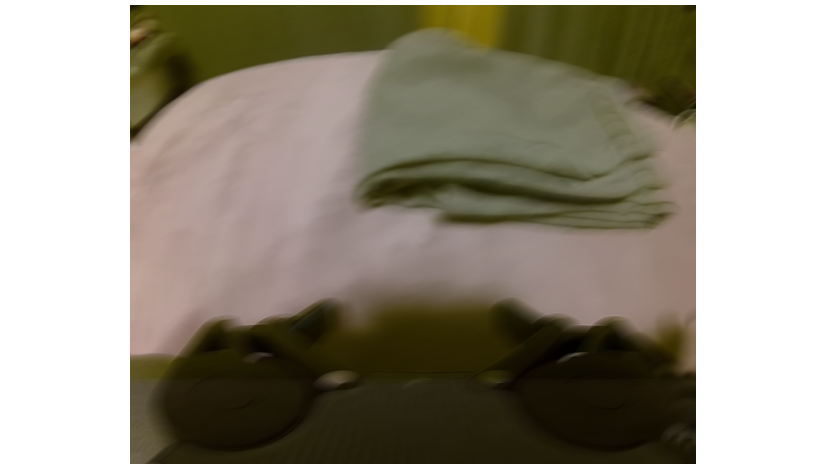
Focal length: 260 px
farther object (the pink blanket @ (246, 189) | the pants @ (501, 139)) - the pink blanket
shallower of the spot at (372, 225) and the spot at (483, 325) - the spot at (483, 325)
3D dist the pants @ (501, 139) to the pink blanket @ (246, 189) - 218 mm
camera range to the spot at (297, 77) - 322 mm
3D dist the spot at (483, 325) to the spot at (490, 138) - 122 mm
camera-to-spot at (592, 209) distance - 191 mm
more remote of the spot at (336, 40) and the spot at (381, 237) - the spot at (336, 40)
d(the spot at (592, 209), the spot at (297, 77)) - 421 mm
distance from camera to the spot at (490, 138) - 155 mm
